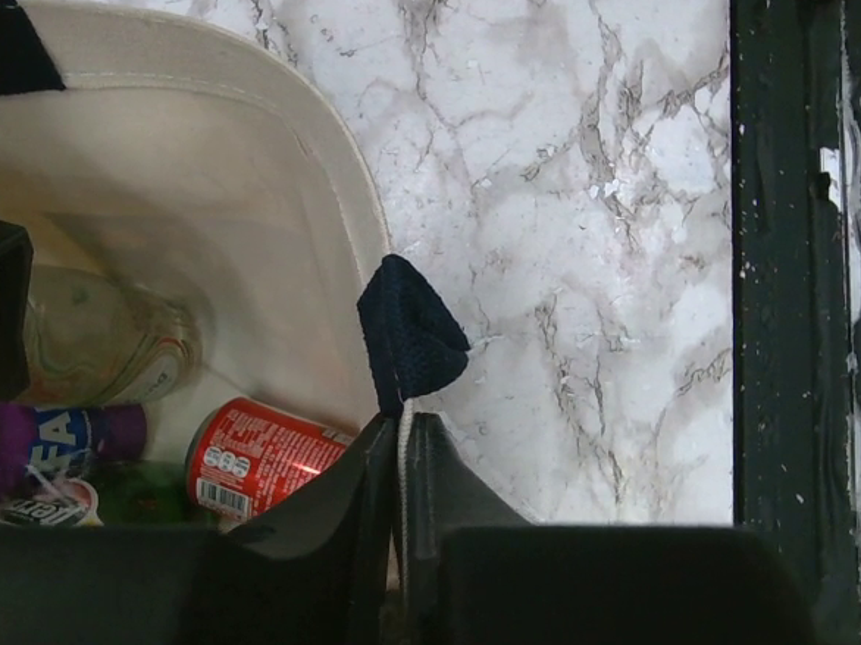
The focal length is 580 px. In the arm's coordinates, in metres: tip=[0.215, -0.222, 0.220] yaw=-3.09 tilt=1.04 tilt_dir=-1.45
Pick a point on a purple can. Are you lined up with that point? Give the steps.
Purple can: at (8, 442)
Where the gripper would land if lowered straight down: (458, 440)
Offset right in the picture ~ -0.196 m
Offset up in the picture ~ -0.002 m
Picture right, in the arm's axes = (cos(yaw), sin(yaw)) = (cos(-3.09), sin(-3.09)) = (-0.999, -0.052)
Picture up, in the arm's axes = (-sin(yaw), cos(yaw)) = (0.052, -0.999)
Move = offset right * picture right + offset up * picture up = -0.196 * (-0.999, -0.052) + (-0.002) * (0.052, -0.999) = (0.196, 0.012) m
Goal = tip + move = (0.215, -0.222) + (0.196, 0.012) = (0.411, -0.210) m
Length of the move = sqrt(0.196**2 + 0.012**2) = 0.196 m
Lined up (within 0.02 m)? 0.196 >= 0.02, so no
